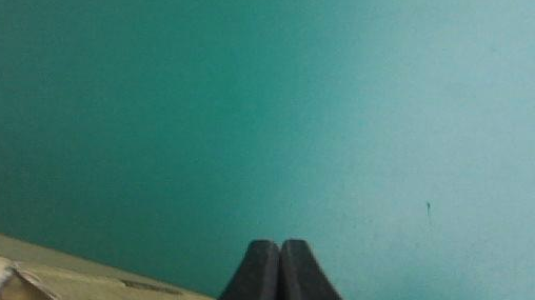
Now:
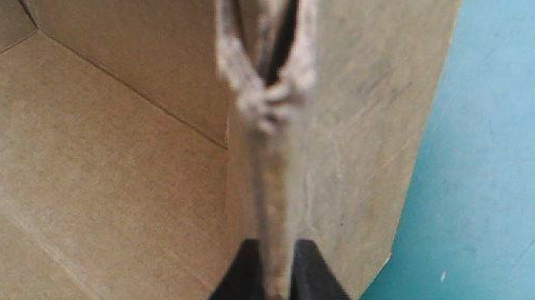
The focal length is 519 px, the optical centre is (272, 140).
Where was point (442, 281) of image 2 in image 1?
out of view
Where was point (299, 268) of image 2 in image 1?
on the gripper
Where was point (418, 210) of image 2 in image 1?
out of view
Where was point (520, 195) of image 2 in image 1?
out of view
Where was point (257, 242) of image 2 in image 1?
on the gripper
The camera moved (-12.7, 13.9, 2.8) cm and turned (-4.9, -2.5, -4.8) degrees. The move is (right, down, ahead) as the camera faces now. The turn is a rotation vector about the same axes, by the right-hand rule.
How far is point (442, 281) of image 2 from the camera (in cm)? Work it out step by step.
In image 1: out of view, so can't triangulate
Depth by eye ≈ 26.5 cm
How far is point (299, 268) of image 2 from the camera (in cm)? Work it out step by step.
In image 1: it moves with the camera, so can't triangulate
Depth by eye ≈ 10.2 cm
